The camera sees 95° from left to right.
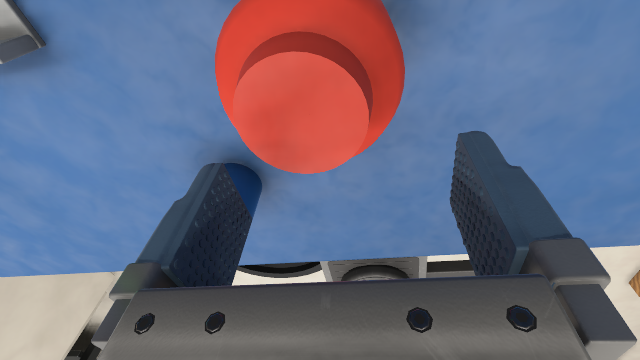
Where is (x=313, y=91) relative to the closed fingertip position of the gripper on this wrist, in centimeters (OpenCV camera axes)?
(-1.1, -4.1, 0.2)

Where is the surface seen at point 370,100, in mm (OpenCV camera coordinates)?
(24, -39, 143)

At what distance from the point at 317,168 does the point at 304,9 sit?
76mm

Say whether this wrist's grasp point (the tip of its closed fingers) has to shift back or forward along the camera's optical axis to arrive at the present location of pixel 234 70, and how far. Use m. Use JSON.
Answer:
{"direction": "forward", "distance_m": 0.019}

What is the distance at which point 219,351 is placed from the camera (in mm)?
60

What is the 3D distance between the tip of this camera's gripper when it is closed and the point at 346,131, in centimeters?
2.9

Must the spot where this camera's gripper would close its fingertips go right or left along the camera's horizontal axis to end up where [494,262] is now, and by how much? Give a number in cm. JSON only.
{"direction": "right", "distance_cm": 4.2}

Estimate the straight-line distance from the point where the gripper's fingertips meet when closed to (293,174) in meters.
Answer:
0.211

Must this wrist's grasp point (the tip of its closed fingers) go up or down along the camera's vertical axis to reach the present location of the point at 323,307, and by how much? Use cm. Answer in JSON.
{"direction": "down", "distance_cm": 2.6}

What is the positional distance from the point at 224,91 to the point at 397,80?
9.4 centimetres

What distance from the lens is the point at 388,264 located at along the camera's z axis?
20.74 inches

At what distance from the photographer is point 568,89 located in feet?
0.830

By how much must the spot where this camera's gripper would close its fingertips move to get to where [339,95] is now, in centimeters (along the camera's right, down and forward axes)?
(0.0, -3.9, 0.2)

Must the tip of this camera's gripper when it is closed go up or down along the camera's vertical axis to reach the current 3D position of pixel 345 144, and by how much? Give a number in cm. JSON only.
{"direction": "up", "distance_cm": 1.9}

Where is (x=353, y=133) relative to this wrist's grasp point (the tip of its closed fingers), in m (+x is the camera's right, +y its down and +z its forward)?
(0.008, -0.024, 0.015)

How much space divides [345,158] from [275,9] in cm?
7.7

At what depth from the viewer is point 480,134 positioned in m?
0.105

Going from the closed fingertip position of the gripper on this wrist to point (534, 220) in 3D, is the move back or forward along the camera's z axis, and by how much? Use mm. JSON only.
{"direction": "back", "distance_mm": 56}

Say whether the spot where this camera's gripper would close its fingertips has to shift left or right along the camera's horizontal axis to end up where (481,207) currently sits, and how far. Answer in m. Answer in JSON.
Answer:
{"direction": "right", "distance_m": 0.041}

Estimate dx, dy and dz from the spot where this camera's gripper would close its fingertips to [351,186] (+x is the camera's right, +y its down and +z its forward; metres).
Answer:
(0.028, 0.006, 0.213)
